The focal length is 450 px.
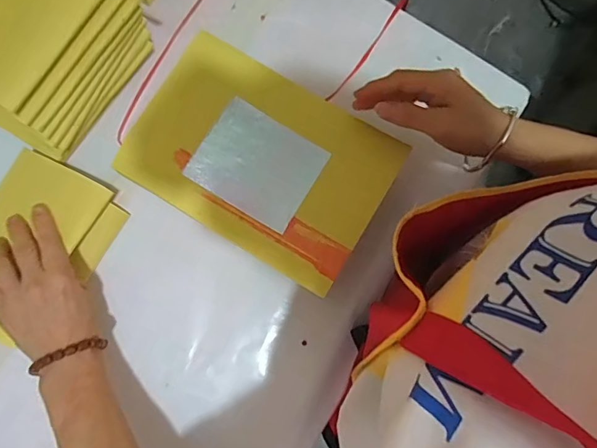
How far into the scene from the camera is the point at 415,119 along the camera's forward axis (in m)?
0.37

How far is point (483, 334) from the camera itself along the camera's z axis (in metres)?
0.22

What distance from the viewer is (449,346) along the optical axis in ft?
0.71

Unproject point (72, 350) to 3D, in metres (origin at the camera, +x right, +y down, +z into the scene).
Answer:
(-0.186, 0.104, 0.358)

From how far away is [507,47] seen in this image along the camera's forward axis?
1609 mm

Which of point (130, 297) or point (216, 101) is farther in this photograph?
point (130, 297)

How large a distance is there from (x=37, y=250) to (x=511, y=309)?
35.8cm

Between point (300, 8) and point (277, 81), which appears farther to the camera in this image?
point (300, 8)

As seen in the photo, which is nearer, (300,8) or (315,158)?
(315,158)

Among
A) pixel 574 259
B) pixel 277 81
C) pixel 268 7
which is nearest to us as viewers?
pixel 574 259

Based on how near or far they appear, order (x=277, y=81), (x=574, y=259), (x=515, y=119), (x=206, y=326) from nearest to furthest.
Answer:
(x=574, y=259), (x=515, y=119), (x=277, y=81), (x=206, y=326)

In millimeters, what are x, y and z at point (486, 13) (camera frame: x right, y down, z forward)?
(644, -730, 1587)

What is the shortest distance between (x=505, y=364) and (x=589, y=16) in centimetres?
178.6

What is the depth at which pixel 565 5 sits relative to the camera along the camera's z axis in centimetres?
160.0

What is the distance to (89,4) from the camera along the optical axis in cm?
39.3

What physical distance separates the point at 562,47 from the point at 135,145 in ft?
5.55

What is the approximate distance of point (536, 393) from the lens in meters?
0.19

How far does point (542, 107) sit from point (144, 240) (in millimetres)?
1295

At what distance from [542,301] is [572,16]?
5.792ft

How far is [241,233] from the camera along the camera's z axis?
16.04 inches

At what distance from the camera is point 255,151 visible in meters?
0.42

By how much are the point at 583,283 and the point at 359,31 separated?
42.0 centimetres

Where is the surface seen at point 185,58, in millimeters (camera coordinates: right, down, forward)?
(-108, -158, 416)
